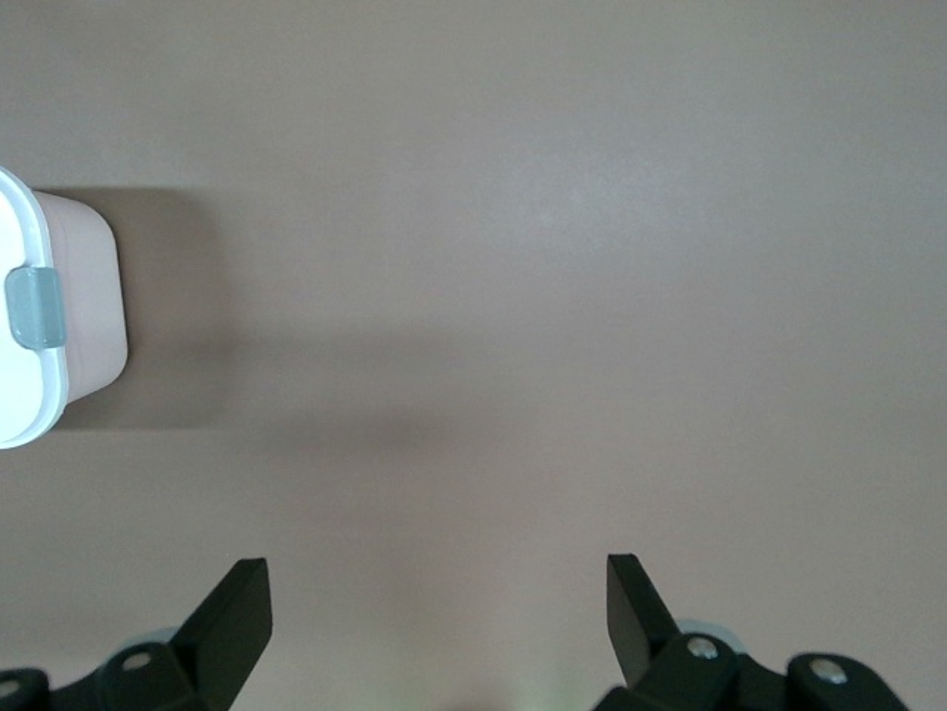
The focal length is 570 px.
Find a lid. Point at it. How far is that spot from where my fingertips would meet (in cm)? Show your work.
Where the fingertips would meet: pixel (439, 566), depth ≈ 16.4 cm
Lid: pixel (34, 381), depth ≈ 46.8 cm
Forward = object depth − fingertip depth = 46.8 − 16.4 = 30.4 cm
Right of the fingertips ≈ -35.4 cm
Down from the fingertips ≈ -4.0 cm
Distance = √(forward² + right² + down²) = √(30.4² + (-35.4)² + (-4.0)²) = 46.8 cm
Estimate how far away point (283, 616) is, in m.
0.67
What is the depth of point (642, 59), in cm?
55.4
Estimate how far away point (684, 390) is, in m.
0.61
